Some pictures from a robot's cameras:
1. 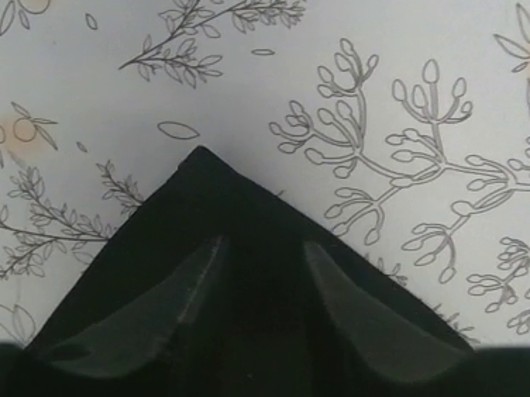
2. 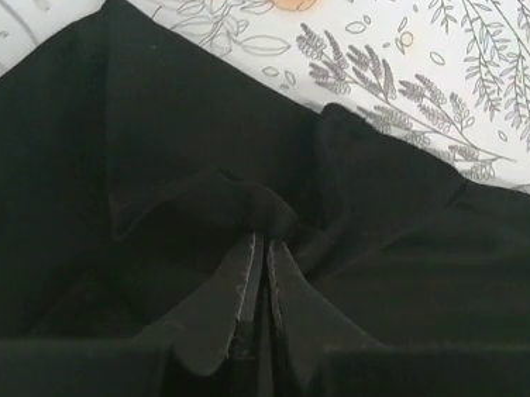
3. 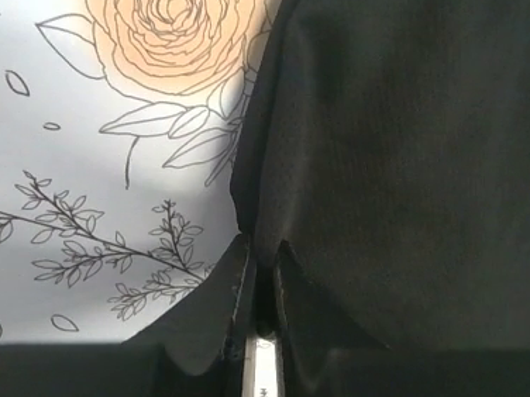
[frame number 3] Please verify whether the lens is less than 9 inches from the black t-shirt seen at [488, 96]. yes
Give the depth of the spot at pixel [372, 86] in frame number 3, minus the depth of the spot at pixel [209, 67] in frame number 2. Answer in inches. -3.3 inches
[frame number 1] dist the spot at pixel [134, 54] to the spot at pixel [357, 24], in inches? 2.4 inches
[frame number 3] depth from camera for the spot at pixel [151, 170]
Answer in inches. 5.1 inches
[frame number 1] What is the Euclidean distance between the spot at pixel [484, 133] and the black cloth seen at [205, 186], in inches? 3.0 inches
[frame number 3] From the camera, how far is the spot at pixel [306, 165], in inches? 5.7 inches
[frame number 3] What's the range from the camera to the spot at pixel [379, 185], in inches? 6.3 inches
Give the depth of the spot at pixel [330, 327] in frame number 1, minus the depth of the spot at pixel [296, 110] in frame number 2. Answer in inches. -5.8 inches
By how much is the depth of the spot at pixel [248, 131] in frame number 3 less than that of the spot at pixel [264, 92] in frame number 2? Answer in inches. 3.9 inches
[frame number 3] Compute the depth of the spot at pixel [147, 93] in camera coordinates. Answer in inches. 4.7 inches
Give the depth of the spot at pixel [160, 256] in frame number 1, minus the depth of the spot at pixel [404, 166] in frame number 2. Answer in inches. -3.3 inches
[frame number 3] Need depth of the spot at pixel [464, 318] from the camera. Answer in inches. 7.9 inches
